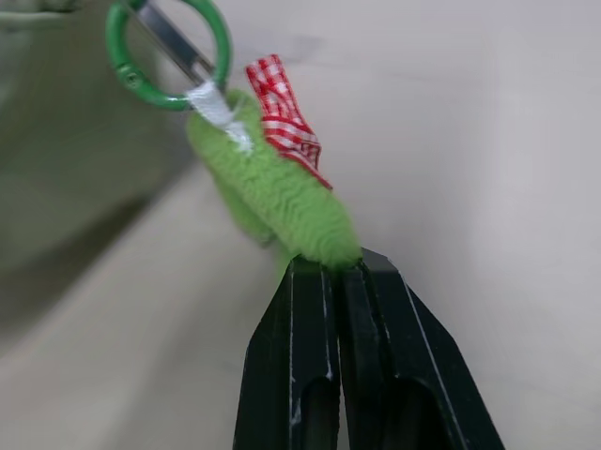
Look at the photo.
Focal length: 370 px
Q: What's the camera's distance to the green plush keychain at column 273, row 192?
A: roughly 8.7 cm
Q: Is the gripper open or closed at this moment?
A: The gripper is nearly closed, with its jaws pinched together.
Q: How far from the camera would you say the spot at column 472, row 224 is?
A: roughly 12.6 cm
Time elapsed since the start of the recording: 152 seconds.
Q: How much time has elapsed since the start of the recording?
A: A total of 152 seconds has elapsed since the start of the recording.
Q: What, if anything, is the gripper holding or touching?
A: A green plush item
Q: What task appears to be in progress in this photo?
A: The gripper appears to be picking up or moving a soft item with a clip attached.
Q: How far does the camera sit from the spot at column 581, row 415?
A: roughly 8.8 cm
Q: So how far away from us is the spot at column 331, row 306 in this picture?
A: roughly 6.8 cm
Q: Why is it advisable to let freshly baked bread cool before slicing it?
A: Cooling allows the crumb to set, so that the bread slices cleanly without becoming gummy.
